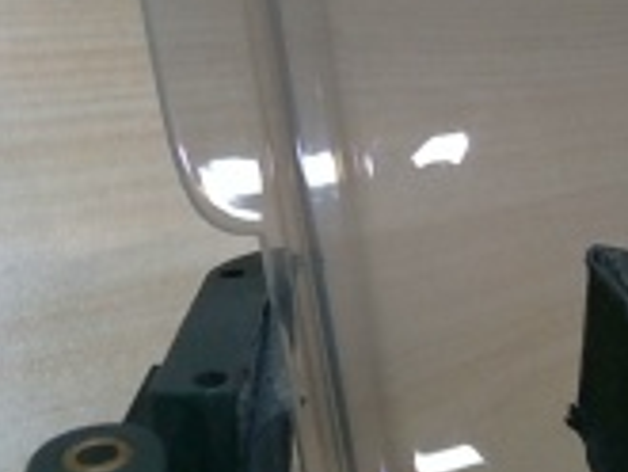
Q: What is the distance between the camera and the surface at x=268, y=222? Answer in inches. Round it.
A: Measured from the camera, the surface at x=268, y=222 is 5 inches away.
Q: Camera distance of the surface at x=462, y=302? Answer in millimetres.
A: The surface at x=462, y=302 has a depth from the camera of 153 millimetres.
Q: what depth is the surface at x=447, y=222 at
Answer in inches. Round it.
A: The camera sees the surface at x=447, y=222 at a depth of 6 inches.
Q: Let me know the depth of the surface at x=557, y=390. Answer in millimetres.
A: From the lens, the surface at x=557, y=390 is about 152 millimetres away.
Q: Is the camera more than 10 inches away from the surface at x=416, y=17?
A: no
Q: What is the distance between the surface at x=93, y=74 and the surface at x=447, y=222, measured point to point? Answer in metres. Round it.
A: The straight-line distance between the surface at x=93, y=74 and the surface at x=447, y=222 is 0.07 metres.
